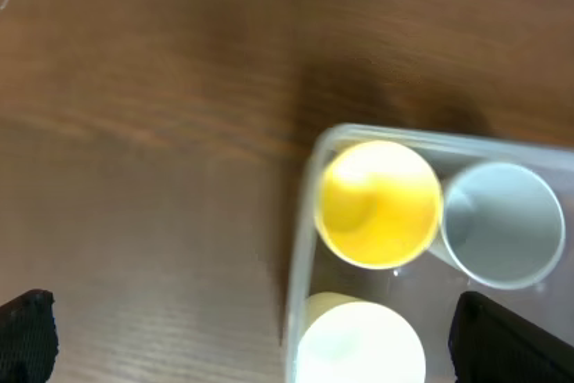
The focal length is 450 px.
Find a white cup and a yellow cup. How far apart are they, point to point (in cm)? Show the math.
White cup: at (501, 236), depth ~ 32.1 cm
Yellow cup: at (377, 213), depth ~ 34.3 cm
Offset across the image ~ 8.4 cm
Depth offset = 34.3 - 32.1 = 2.2 cm
Straight-line distance = sqrt(offset across the image**2 + depth offset**2) = sqrt(8.4**2 + 2.2**2) = 8.7 cm
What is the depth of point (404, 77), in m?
0.370
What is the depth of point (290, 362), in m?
0.254
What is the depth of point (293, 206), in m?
0.356
